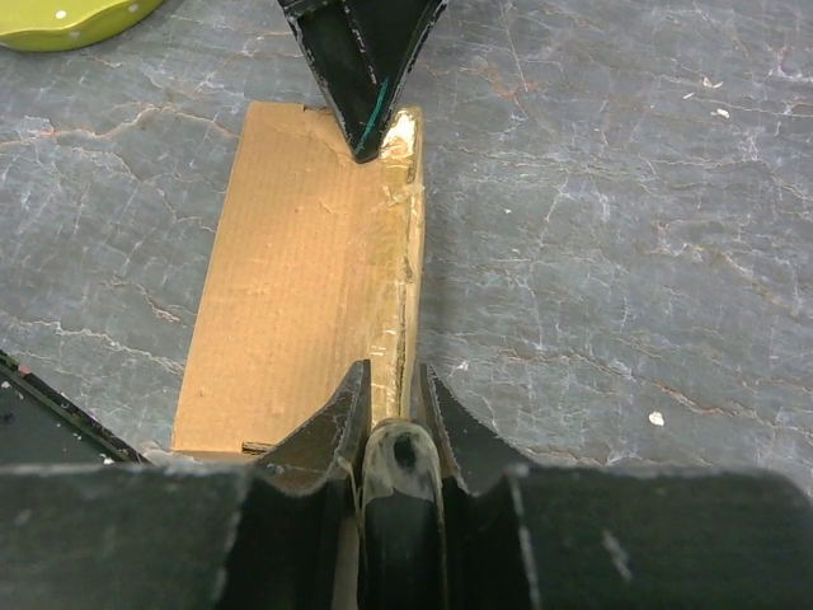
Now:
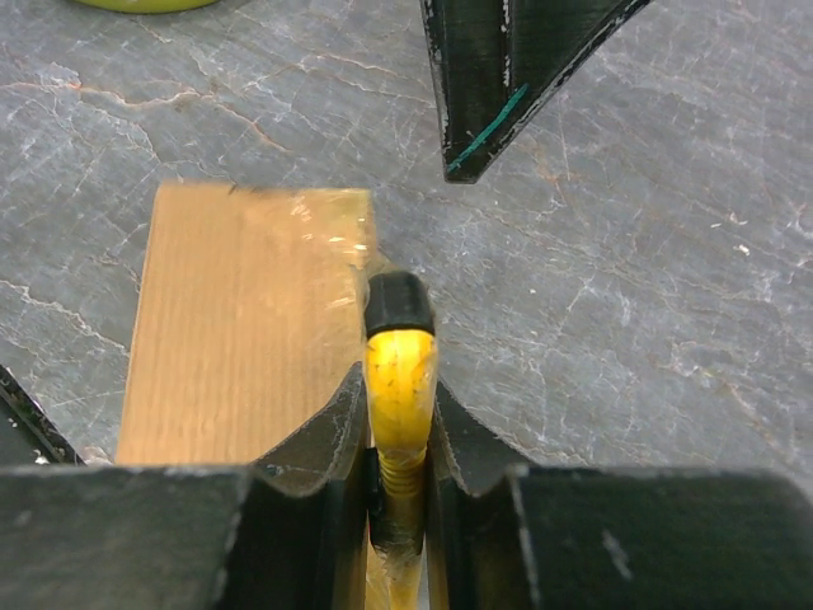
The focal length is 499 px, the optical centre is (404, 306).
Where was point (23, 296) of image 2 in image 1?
[57, 330]
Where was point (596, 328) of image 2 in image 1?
[577, 231]
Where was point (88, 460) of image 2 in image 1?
[145, 453]
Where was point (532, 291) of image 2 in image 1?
[508, 211]
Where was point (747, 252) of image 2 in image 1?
[726, 114]
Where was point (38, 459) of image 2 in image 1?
[105, 460]
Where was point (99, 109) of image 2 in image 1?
[76, 148]
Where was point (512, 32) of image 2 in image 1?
moved
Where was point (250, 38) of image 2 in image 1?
[192, 39]
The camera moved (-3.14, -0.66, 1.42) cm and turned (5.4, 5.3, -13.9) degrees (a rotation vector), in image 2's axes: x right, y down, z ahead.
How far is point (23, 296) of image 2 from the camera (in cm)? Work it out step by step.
Same point in image 1: (57, 330)
Lens distortion: small
Corrected for the turn = (57, 330) rotated by (-5.4, -5.3, 13.9) degrees = (-17, 284)
Shift in x = -17 - 23 = -40 px
Pixels from centre = -17 - 404 = -421 px
Depth = (focal length * move right - pixels from centre * move ahead) / shift = (499 * (-3.14) - (-421) * 1.42) / (-40) = (-1566.86 - (-597.82)) / (-40) = -969.04 / (-40) = 24.2 cm
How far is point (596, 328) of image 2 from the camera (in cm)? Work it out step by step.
Same point in image 1: (577, 231)
Lens distortion: small
Corrected for the turn = (577, 231) rotated by (-5.4, -5.3, 13.9) degrees = (533, 316)
Shift in x = 533 - 596 = -63 px
Pixels from centre = 533 - 404 = 129 px
Depth = (focal length * move right - pixels from centre * move ahead) / shift = (499 * (-3.14) - 129 * 1.42) / (-63) = (-1566.86 - 183.18) / (-63) = -1750.04 / (-63) = 27.8 cm
